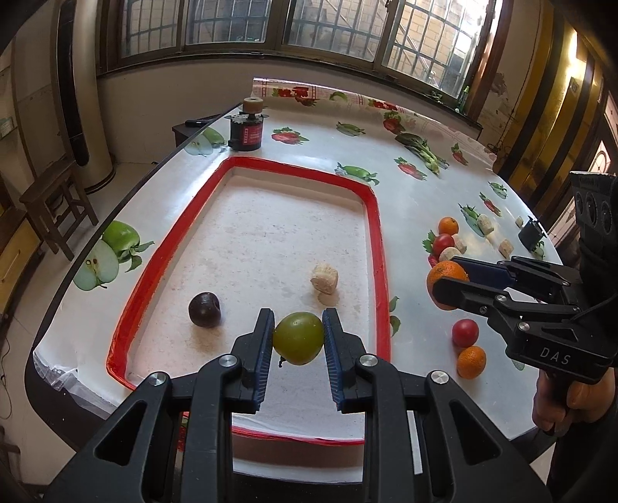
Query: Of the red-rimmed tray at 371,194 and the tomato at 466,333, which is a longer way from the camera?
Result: red-rimmed tray
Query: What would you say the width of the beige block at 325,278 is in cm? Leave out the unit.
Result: 2.4
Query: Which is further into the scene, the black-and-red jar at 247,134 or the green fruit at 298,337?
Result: black-and-red jar
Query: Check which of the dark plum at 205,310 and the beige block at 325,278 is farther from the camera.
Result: beige block
